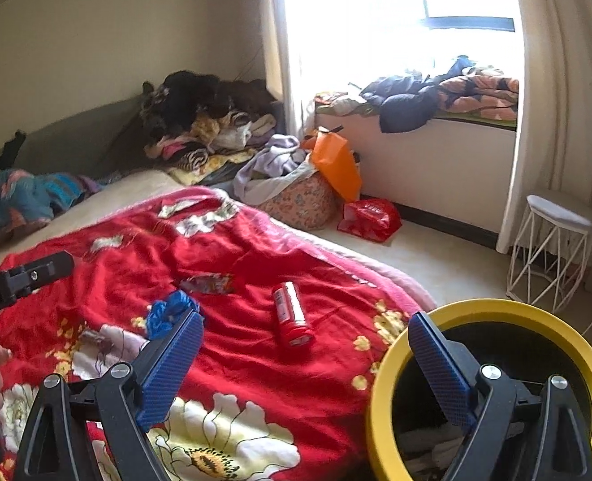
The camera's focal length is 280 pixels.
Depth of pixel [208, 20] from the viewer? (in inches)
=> The camera is 76.5 inches from pixel [208, 20].
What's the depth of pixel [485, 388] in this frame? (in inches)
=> Looks like 2.3 inches.
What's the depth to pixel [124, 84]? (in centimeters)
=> About 172.0 centimeters from the camera.
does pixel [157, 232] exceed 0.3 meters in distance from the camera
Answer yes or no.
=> Yes
